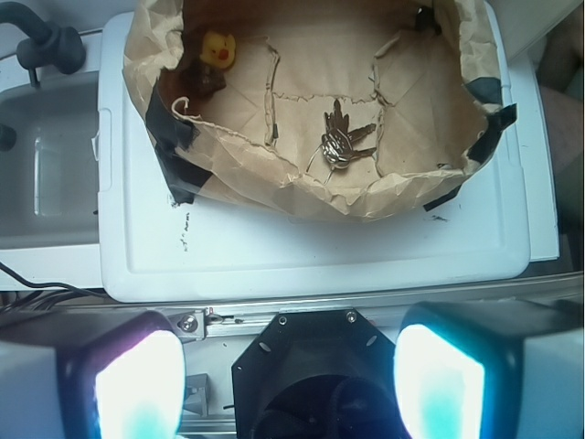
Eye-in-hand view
- shiny silver metal keys (x, y): (343, 143)
- the crumpled brown paper wall located at (302, 187) camera depth: 16.0 cm
